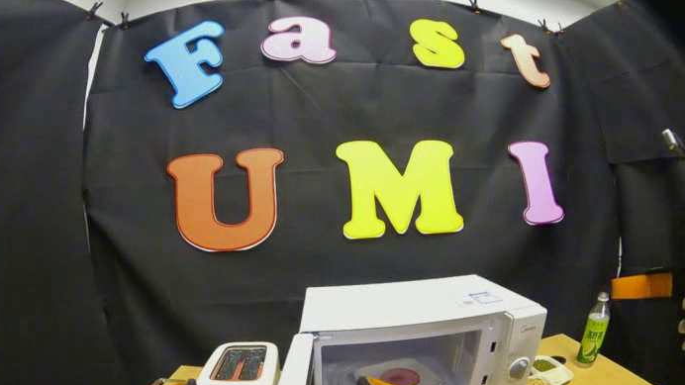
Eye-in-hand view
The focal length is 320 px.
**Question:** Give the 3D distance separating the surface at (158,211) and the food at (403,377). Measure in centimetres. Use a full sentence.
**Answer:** The real-world distance between the surface at (158,211) and the food at (403,377) is approximately 71 centimetres.

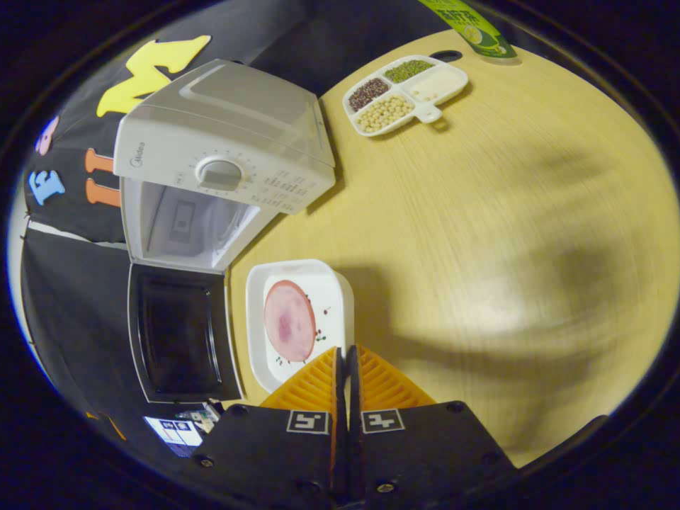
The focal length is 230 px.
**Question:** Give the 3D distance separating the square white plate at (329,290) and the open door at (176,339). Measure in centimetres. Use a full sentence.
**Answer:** The real-world distance between the square white plate at (329,290) and the open door at (176,339) is approximately 43 centimetres.

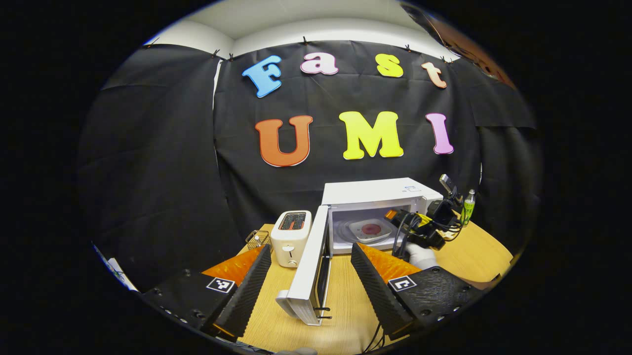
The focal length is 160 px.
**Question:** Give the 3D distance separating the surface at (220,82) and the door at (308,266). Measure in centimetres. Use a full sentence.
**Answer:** The real-world distance between the surface at (220,82) and the door at (308,266) is approximately 113 centimetres.

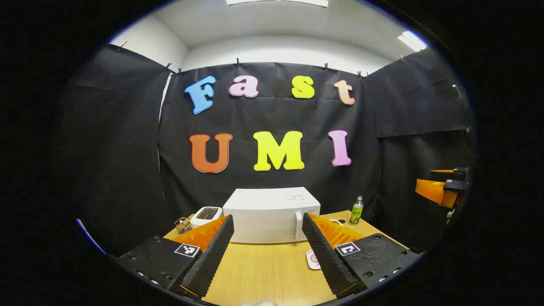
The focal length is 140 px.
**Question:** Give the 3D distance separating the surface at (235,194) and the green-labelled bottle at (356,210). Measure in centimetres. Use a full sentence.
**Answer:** The real-world distance between the surface at (235,194) and the green-labelled bottle at (356,210) is approximately 63 centimetres.

